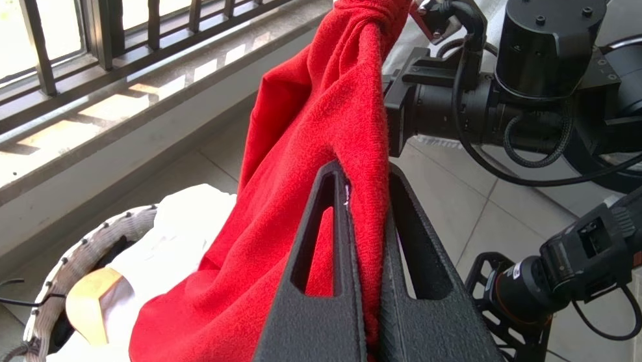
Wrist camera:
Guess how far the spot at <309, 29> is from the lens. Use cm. Approximately 142.4cm.
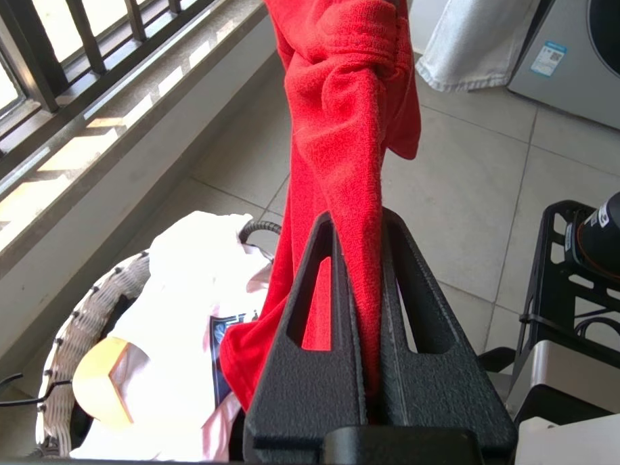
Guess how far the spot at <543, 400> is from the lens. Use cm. Approximately 44.5cm.
